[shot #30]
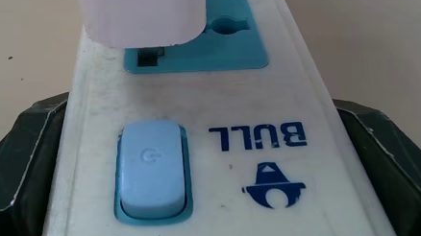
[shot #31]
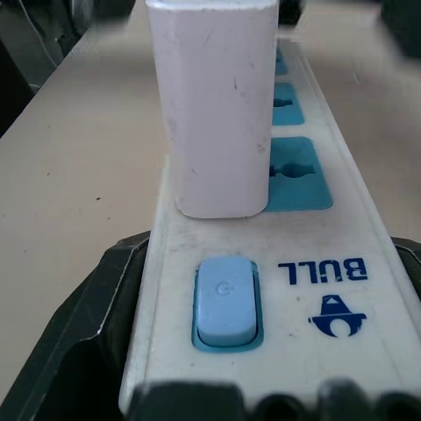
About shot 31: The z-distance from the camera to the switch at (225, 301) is 6.4 cm.
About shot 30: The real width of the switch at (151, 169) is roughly 1.1 cm.
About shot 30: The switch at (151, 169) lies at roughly 6.5 cm from the camera.
